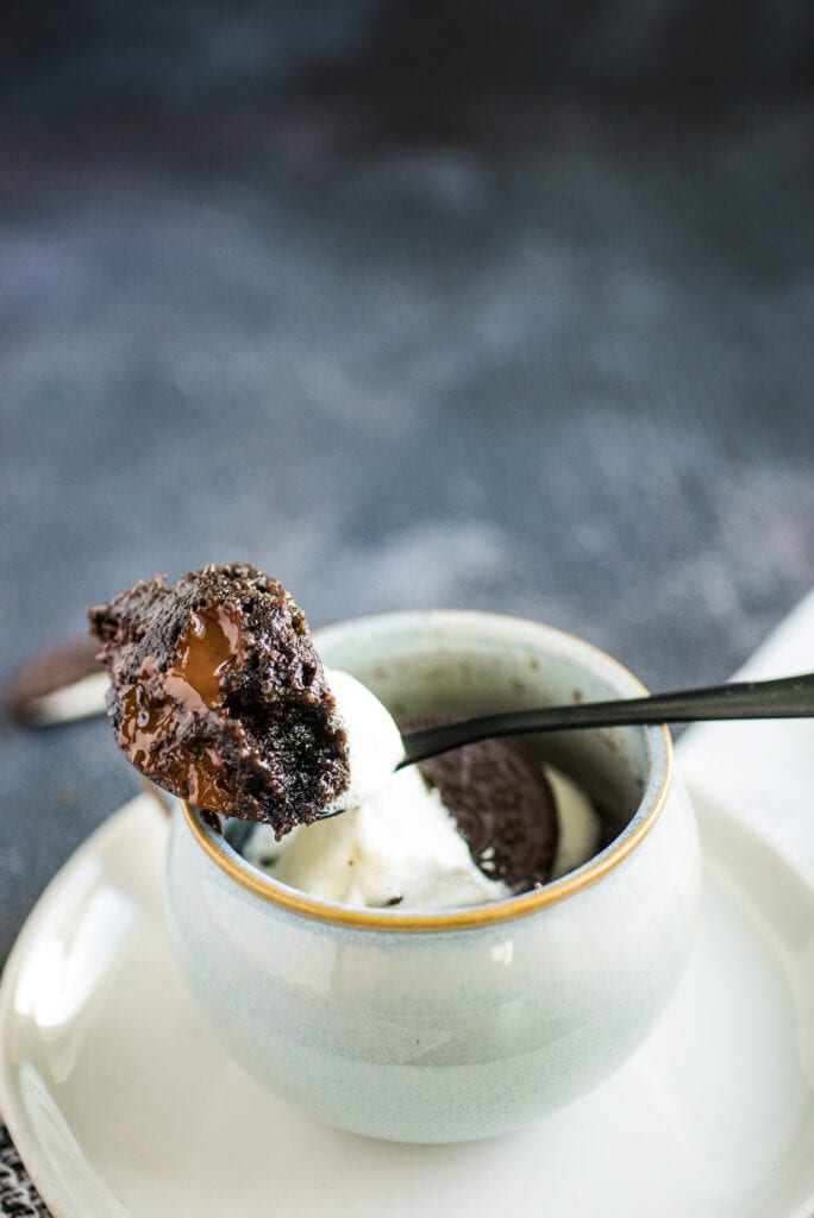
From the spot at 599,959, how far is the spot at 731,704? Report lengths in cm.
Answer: 5.5 cm
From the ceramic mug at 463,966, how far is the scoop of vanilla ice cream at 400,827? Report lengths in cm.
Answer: 5.2 cm
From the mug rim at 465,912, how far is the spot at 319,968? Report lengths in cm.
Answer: 2.7 cm
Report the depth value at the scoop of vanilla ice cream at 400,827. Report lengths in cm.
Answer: 34.7 cm
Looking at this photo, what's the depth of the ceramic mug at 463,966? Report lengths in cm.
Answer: 29.9 cm
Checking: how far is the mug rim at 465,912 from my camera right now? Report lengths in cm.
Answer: 29.6 cm
